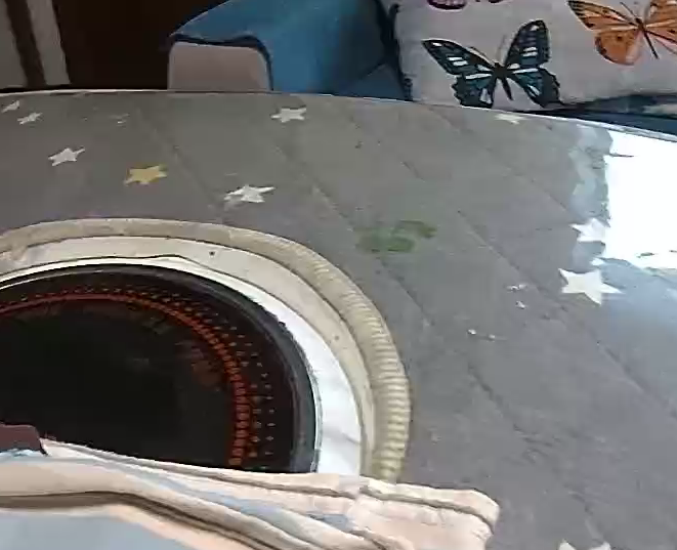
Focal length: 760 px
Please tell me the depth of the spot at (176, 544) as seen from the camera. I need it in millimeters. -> about 204 mm
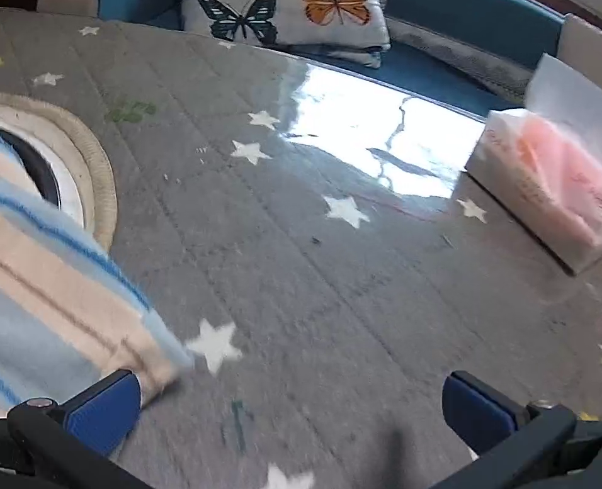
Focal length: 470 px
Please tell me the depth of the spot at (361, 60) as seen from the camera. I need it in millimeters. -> about 1336 mm
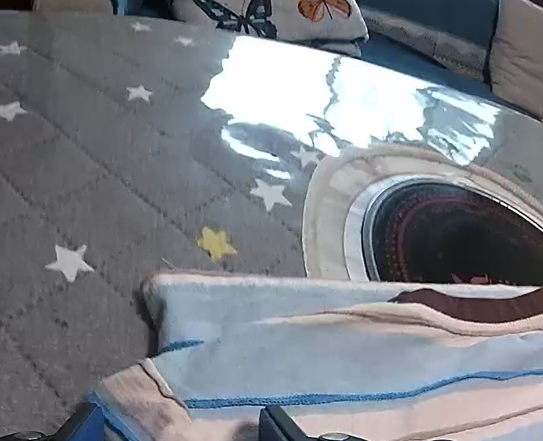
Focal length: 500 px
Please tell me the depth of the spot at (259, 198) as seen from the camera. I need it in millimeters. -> about 296 mm
